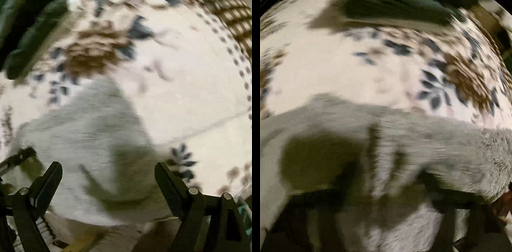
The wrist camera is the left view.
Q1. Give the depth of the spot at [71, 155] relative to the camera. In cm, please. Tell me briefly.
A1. Seen from the camera, the spot at [71, 155] lies at a depth of 18.9 cm.

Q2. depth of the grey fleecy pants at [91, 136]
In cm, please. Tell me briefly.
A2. The estimated depth of the grey fleecy pants at [91, 136] from the camera is 17.2 cm.

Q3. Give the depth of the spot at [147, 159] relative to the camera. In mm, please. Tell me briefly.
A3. From the viewpoint of this photo, the spot at [147, 159] is 145 mm away.

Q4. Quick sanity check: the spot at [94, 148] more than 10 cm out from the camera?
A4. yes

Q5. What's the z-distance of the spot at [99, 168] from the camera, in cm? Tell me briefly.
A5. The z-distance from the camera to the spot at [99, 168] is 16.9 cm.

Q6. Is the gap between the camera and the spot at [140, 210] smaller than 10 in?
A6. yes

